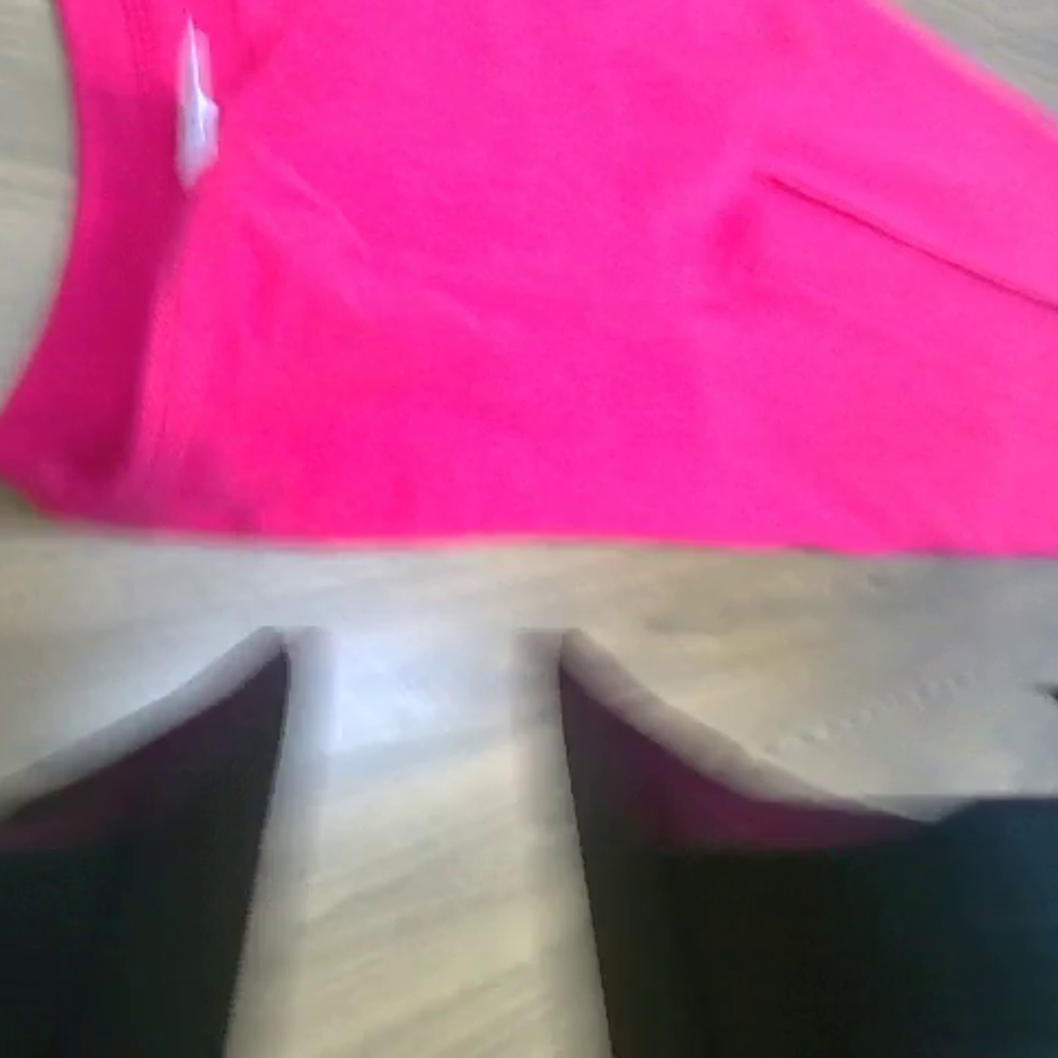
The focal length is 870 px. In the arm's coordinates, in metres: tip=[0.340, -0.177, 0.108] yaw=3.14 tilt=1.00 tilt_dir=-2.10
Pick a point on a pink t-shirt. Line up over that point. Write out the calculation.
Pink t-shirt: at (739, 274)
Where the gripper would land: (208, 596)
Gap right in the picture ≈ 0.208 m
Gap up in the picture ≈ 0.108 m
Picture right, in the arm's axes = (cos(yaw), sin(yaw)) = (cos(3.14), sin(3.14)) = (-1.000, 0.002)
Picture up, in the arm's axes = (-sin(yaw), cos(yaw)) = (-0.002, -1.000)
Move = gap right × picture right + gap up × picture up = 0.208 × (-1.000, 0.002) + 0.108 × (-0.002, -1.000) = (-0.208, -0.108) m
Target = tip + move = (0.340, -0.177) + (-0.208, -0.108) = (0.132, -0.285) m
Length of the move = √((-0.208)² + (-0.108)²) = 0.234 m
Lined up before moving (within 0.02 m)? 0.234 ≥ 0.02, so no
